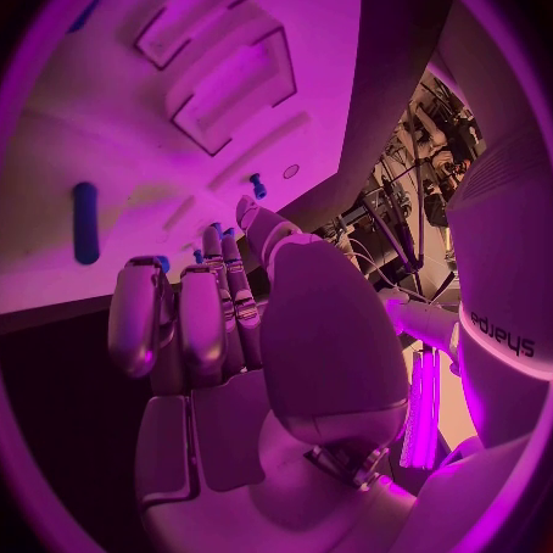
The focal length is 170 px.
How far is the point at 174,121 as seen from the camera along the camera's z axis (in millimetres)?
60

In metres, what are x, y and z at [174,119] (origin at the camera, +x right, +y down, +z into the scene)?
(-0.052, -0.064, 0.059)

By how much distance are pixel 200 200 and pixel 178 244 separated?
8.1cm

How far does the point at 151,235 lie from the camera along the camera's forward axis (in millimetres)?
152

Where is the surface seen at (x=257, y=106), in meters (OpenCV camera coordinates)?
(-0.012, -0.085, 0.081)

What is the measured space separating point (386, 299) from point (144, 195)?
57.9cm

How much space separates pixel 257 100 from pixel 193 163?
67mm

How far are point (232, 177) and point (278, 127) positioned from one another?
2.34 inches

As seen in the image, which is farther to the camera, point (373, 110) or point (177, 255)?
point (177, 255)

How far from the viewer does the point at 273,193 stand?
0.22 metres

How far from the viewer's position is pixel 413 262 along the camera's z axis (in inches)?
23.57

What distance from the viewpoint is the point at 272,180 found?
18.8 centimetres

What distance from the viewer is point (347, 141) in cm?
19.3

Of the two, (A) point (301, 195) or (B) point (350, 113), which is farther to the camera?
(A) point (301, 195)

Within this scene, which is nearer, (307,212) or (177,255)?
(177,255)

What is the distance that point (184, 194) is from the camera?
13.5 cm

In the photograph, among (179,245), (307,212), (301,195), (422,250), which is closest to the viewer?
(179,245)

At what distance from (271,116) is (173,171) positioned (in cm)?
8.6

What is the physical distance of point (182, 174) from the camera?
11.4 centimetres

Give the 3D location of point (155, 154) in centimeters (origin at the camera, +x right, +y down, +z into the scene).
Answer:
(-8.4, -6.8, 8.3)

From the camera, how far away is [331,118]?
0.14 m

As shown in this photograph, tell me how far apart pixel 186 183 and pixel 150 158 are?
0.04 m

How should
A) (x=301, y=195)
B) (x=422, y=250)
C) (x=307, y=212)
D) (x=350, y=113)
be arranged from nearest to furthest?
(x=350, y=113) < (x=301, y=195) < (x=307, y=212) < (x=422, y=250)
